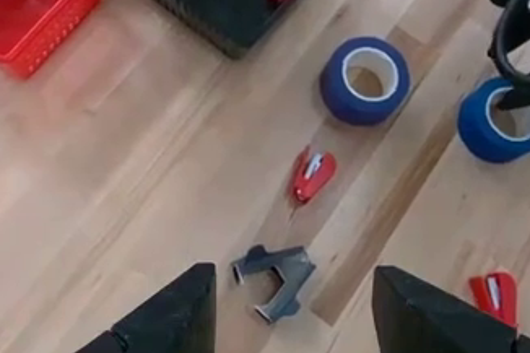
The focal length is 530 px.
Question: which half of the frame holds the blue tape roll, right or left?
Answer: right

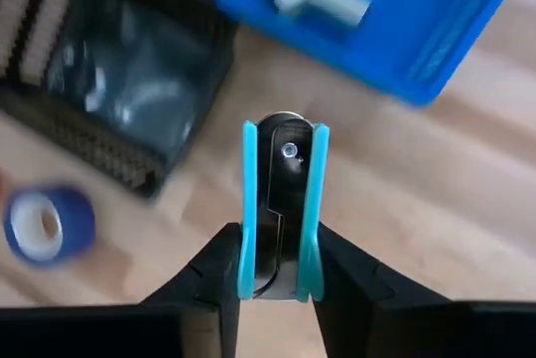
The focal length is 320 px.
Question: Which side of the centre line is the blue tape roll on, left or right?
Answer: left

